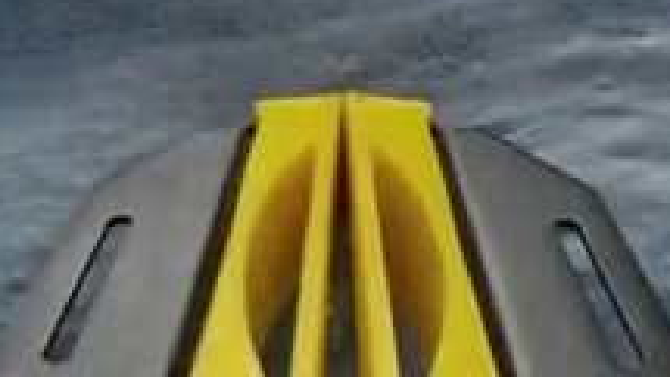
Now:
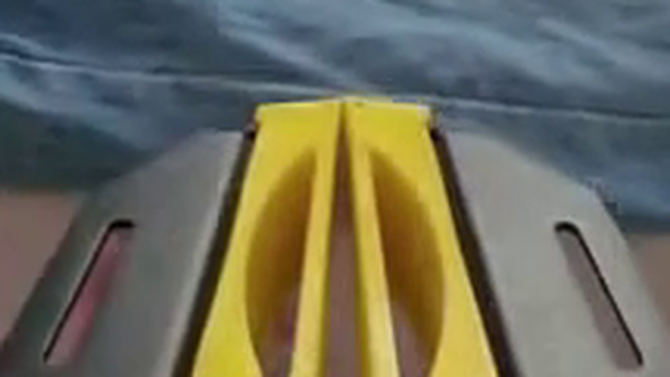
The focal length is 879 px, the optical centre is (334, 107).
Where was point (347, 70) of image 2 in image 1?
out of view
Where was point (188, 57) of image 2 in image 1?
out of view
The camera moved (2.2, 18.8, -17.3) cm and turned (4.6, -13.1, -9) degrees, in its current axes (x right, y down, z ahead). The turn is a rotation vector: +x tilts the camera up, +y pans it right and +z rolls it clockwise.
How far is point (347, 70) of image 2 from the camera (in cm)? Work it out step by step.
Same point in image 1: out of view, so can't triangulate
Estimated depth ~ 34.2 cm
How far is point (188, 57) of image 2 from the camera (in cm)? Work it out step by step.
Same point in image 1: out of view, so can't triangulate
Estimated depth ~ 34.4 cm
